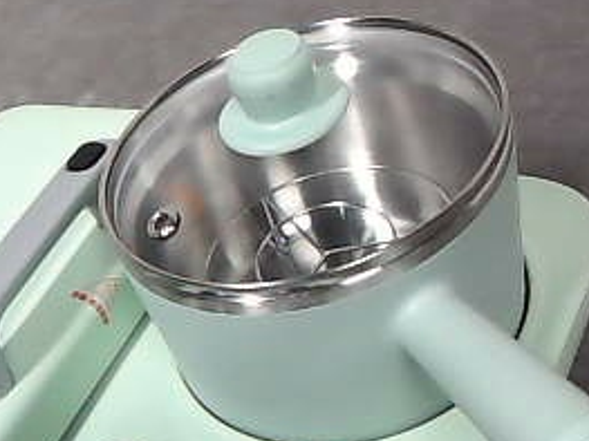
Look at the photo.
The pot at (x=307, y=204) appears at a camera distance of 39 cm.
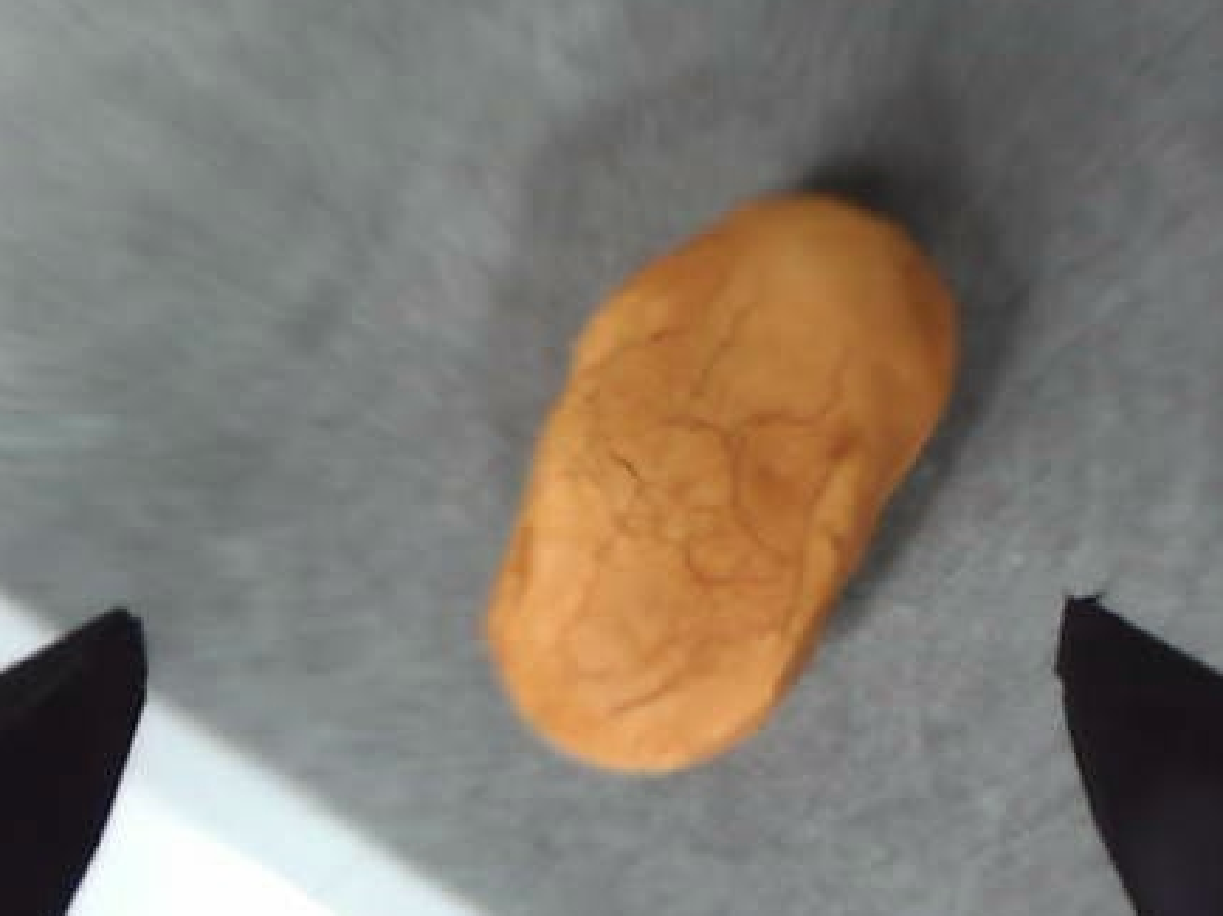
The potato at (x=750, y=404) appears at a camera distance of 17 cm.
